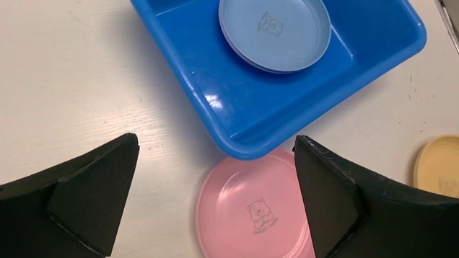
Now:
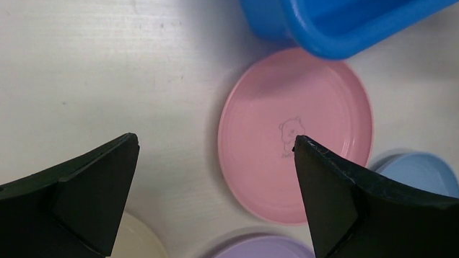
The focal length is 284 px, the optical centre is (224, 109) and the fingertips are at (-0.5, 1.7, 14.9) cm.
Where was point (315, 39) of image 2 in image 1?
[235, 150]
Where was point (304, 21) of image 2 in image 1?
[226, 140]
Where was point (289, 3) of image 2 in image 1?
[212, 129]
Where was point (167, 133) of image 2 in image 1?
[159, 224]
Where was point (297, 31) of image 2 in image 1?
[223, 147]
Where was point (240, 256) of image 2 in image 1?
out of view
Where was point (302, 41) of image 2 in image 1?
[228, 152]
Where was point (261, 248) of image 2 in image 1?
out of view
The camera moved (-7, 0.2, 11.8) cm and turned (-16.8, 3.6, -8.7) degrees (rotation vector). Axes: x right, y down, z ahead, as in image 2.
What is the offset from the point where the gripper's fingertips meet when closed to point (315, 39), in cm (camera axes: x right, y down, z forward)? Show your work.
In image 1: (235, 150)
Lens distortion: small
Without the rotation = (235, 150) rotated by (16.8, -3.6, 8.7) degrees = (217, 66)
Parallax in x = 217 - 315 = -98 px
Pixels from centre = 217 - 224 = -7 px
Depth = (focal length * move right - pixels from centre * move ahead) / parallax = (284 * (-7) - (-7) * 11.8) / (-98) = (-1988 - (-82.6)) / (-98) = -1905.4 / (-98) = 19.4 cm
Right of the camera = (x - centre x) * depth / focal length = (315 - 224) * 19.4 / 284 = 6.2 cm
Down from the camera = (y - centre y) * depth / focal length = (39 - 109) * 19.4 / 284 = -4.8 cm
Offset = (right, down, depth) - fingertips = (6.2, -4.8, 19.4) - (-0.5, 1.7, 14.9) = (6.7, -6.5, 4.5) cm
Between the fingers? no
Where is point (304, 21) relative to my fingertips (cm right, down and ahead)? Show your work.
In image 1: (226, 140)
Lens distortion: small
Without the rotation = (226, 140) rotated by (16.8, -3.6, 8.7) degrees = (210, 55)
Parallax in x = 210 - 304 = -94 px
Pixels from centre = 210 - 224 = -14 px
Depth = (focal length * move right - pixels from centre * move ahead) / parallax = (284 * (-7) - (-14) * 11.8) / (-94) = (-1988 - (-165.2)) / (-94) = -1822.8 / (-94) = 19.4 cm
Right of the camera = (x - centre x) * depth / focal length = (304 - 224) * 19.4 / 284 = 5.5 cm
Down from the camera = (y - centre y) * depth / focal length = (21 - 109) * 19.4 / 284 = -6.0 cm
Offset = (right, down, depth) - fingertips = (5.5, -6.0, 19.4) - (-0.5, 1.7, 14.9) = (6.0, -7.7, 4.5) cm
Between the fingers? no
